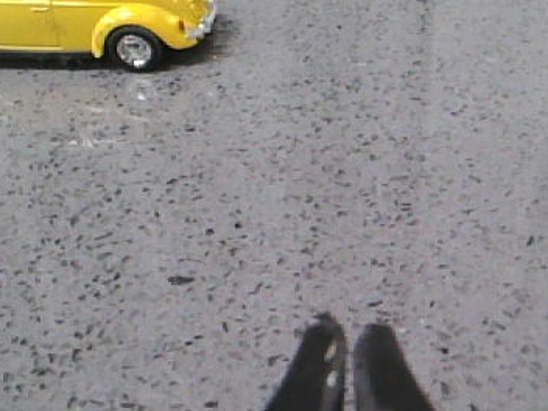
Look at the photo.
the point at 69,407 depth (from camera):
16.7 cm
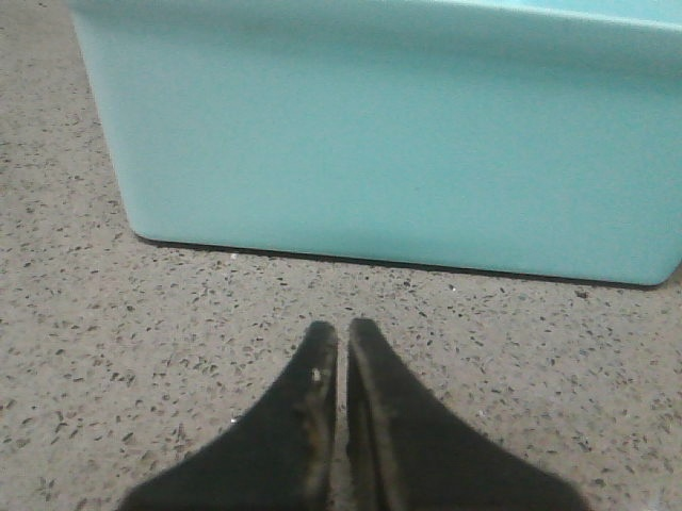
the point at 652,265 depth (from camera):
20.8 cm
